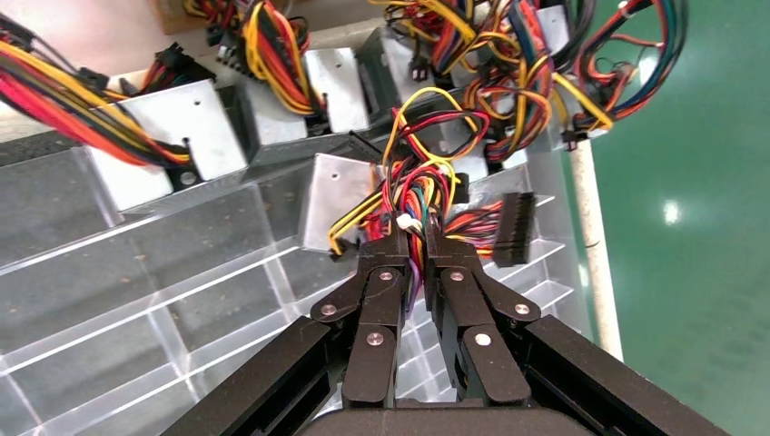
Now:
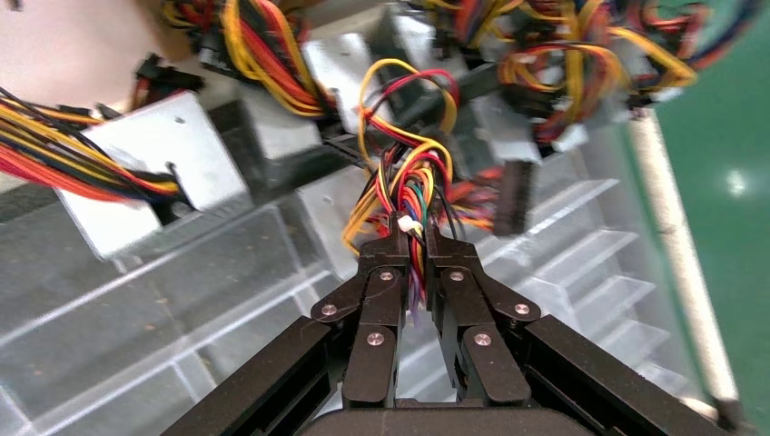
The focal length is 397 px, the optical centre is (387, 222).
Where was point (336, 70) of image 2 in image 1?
[329, 78]
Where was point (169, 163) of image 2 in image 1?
[185, 138]
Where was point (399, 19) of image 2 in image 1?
[386, 41]
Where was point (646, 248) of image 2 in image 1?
[571, 258]
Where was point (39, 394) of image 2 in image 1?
[11, 331]
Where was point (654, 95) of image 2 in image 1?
[586, 132]
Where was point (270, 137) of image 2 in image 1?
[266, 126]
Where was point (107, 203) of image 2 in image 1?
[134, 166]
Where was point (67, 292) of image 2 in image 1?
[50, 239]
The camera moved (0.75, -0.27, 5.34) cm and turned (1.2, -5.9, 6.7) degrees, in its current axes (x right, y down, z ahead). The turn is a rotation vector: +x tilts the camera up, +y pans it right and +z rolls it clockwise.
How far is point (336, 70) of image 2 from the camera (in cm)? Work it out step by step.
Match in image 1: (329, 78)
Lens distortion: small
Without the rotation = (329, 78) rotated by (-1.2, 5.9, -6.7) degrees = (355, 94)
Shift in y = 94 - 70 = 24 px
Pixels from centre = 94 - 222 = -128 px
Depth = (focal length · move down - pixels from centre · move ahead) / shift = (397 · (-0.27) - (-128) · 5.34) / 24 = (-107.19 - (-683.52)) / 24 = 576.33 / 24 = 24.0 cm
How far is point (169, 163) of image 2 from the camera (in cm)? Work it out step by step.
Match in image 1: (185, 138)
Lens distortion: small
Without the rotation = (185, 138) rotated by (-1.2, 5.9, -6.7) degrees = (227, 171)
Shift in x = 227 - 169 = 58 px
Pixels from centre = 227 - 387 = -160 px
Depth = (focal length · move right - pixels from centre · move ahead) / shift = (397 · 0.75 - (-160) · 5.34) / 58 = (297.75 - (-854.4)) / 58 = 1152.15 / 58 = 19.9 cm
